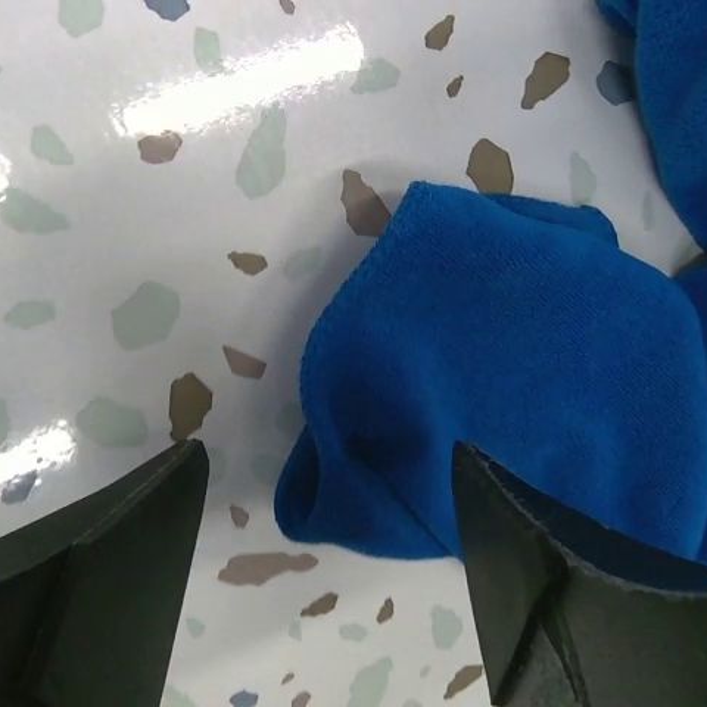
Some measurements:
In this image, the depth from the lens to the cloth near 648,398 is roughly 173 mm.
